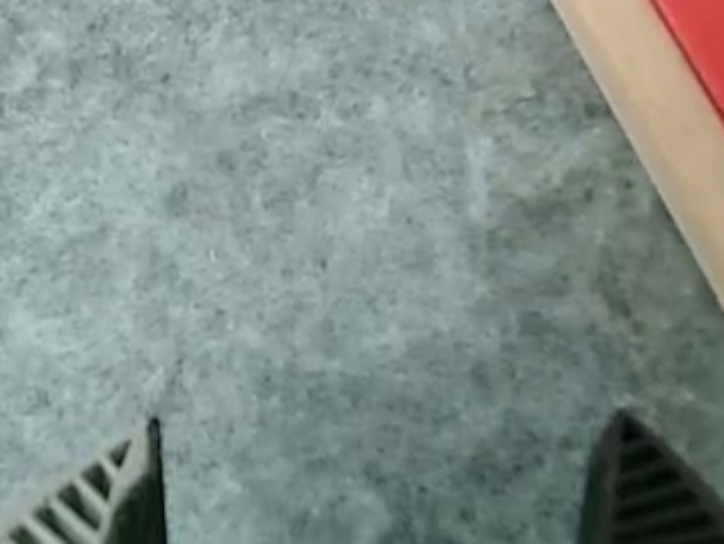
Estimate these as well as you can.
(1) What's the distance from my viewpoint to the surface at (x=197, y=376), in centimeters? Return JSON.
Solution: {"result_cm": 15.1}
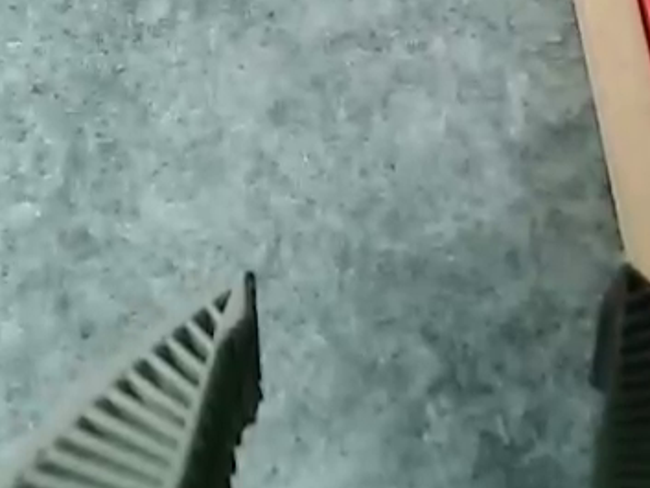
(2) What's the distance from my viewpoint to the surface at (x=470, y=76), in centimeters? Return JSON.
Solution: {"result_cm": 15.8}
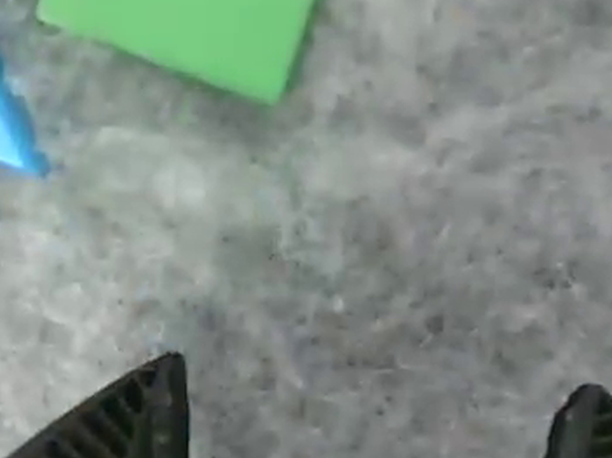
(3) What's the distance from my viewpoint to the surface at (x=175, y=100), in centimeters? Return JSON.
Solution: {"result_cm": 11.8}
